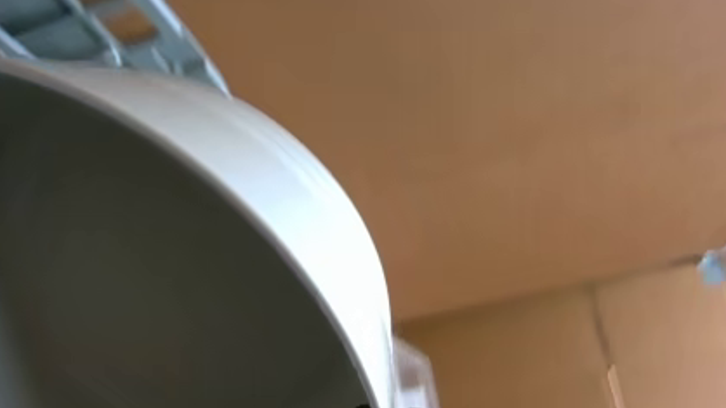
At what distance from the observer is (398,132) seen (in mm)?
635

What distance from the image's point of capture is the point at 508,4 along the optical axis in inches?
18.93

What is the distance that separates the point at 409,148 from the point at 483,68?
0.148 metres

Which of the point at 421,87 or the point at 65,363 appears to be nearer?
the point at 65,363

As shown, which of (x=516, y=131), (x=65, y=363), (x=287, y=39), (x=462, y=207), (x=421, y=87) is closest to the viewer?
(x=65, y=363)

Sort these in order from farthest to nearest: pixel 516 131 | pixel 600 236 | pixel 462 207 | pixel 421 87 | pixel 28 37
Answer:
1. pixel 600 236
2. pixel 462 207
3. pixel 516 131
4. pixel 421 87
5. pixel 28 37

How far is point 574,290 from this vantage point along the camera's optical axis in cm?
129.4

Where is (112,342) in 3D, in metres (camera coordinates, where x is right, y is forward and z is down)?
(-0.063, 0.142, 0.035)

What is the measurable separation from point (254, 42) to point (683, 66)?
17.06 inches

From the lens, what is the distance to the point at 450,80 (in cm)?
56.3

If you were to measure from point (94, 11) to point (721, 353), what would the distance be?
1.305 m

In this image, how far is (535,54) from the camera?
540 millimetres

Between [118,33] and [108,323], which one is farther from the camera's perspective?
[118,33]

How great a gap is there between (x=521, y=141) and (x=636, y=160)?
0.195 meters

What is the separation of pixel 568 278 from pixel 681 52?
2.412ft

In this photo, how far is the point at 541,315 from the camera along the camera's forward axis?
1.288 meters

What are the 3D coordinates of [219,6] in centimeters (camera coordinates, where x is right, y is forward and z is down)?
(-11.2, 45.7, -15.5)

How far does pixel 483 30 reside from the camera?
505 mm

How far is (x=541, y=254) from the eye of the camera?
104.5 cm

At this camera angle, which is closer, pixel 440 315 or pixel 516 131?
pixel 516 131

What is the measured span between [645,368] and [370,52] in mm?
1026

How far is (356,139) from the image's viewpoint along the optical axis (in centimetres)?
64.1

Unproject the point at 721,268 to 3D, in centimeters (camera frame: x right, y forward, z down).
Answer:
(80.5, 121.6, 14.3)
